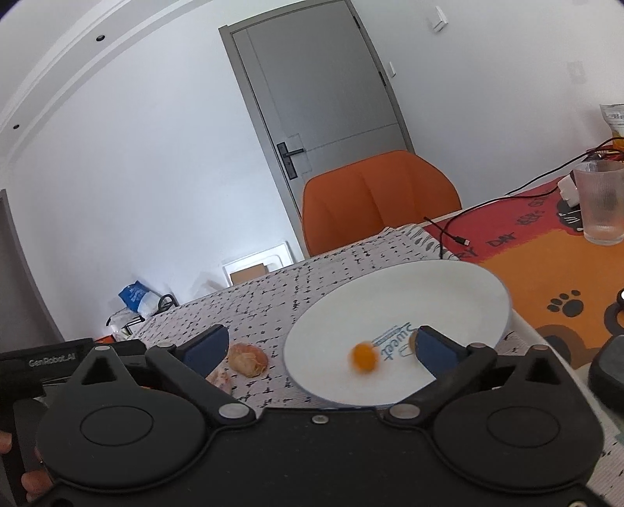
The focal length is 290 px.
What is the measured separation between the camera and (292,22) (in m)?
1.423

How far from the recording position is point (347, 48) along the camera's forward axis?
4.911ft

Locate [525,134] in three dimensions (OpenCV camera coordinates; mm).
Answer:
(626, -377, 668)

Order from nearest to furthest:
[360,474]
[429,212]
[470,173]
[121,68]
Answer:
[360,474] → [429,212] → [470,173] → [121,68]

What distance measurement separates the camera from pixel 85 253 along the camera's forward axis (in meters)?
1.789

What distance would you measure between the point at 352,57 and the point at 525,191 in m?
1.507

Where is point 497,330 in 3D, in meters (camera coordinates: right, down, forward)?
(0.126, 0.052, 0.175)

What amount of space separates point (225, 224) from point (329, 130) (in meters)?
0.884

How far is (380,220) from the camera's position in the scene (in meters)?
0.865

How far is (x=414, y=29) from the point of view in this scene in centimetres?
94.9

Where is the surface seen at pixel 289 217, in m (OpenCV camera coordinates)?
(-0.193, -0.248, 1.797)

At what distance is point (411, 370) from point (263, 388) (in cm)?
14.6

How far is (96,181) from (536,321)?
244.1 centimetres

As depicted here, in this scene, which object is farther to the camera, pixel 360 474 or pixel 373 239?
pixel 373 239

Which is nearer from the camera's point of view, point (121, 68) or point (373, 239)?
point (373, 239)

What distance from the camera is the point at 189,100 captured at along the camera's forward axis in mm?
1547

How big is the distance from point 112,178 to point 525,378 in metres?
2.310

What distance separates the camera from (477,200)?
3.786 feet

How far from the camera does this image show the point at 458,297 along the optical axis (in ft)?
0.856

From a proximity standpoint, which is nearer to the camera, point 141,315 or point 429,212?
point 429,212

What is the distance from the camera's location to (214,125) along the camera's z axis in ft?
5.278

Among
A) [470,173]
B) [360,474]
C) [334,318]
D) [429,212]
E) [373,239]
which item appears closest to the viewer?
[360,474]

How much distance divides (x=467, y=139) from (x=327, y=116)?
896 mm
